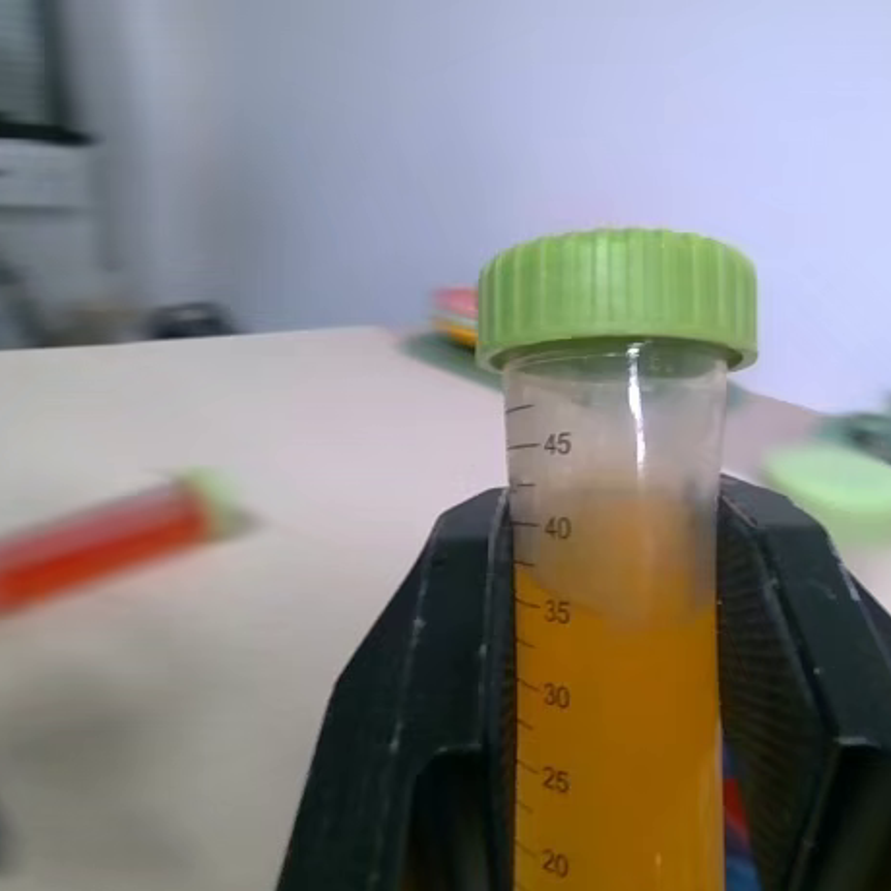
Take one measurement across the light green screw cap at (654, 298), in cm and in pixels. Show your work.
Real size ~ 3.1 cm
Opposite edges: (479, 298), (754, 298)
Size in the image = 754 - 479 = 275 px
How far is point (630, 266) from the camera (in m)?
0.08
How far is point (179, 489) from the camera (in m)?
0.34
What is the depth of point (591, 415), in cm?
8.4
